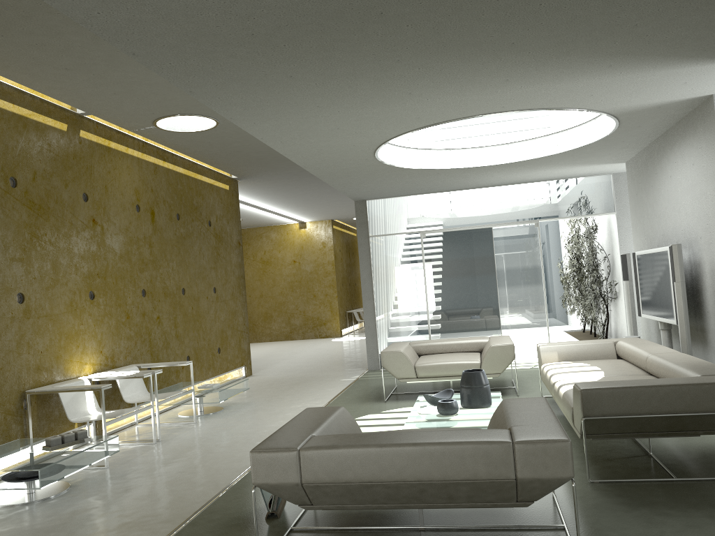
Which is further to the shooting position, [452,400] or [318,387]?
[318,387]

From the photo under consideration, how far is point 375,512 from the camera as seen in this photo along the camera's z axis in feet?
11.7

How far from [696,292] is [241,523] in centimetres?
487

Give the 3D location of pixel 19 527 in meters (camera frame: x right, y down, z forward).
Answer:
(-2.09, 1.60, 3.82)

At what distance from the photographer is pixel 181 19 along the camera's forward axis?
3.08 m

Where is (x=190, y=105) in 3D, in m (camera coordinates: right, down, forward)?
(-1.71, -1.66, 6.32)

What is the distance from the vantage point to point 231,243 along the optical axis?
10.0 metres

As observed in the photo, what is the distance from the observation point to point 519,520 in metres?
3.28

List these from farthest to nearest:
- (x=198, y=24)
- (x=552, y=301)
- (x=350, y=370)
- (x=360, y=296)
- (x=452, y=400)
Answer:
(x=360, y=296) → (x=552, y=301) → (x=350, y=370) → (x=452, y=400) → (x=198, y=24)

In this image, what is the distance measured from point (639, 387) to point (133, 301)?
538 cm

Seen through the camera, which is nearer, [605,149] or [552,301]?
[605,149]

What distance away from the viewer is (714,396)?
366 centimetres

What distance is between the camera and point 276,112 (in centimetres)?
477

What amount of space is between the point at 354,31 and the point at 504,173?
5406 mm

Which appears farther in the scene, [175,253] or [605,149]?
[175,253]

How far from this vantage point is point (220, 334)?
30.4 ft

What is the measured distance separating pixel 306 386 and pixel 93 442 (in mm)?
4198

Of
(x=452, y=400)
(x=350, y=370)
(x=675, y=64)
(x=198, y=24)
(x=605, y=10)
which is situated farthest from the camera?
(x=350, y=370)

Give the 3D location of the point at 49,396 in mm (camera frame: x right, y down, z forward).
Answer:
(-2753, 1147, 5542)

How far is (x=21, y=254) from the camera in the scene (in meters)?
5.34

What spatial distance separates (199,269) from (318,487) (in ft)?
20.6

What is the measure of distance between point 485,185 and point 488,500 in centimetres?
700

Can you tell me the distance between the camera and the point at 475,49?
3.79 meters
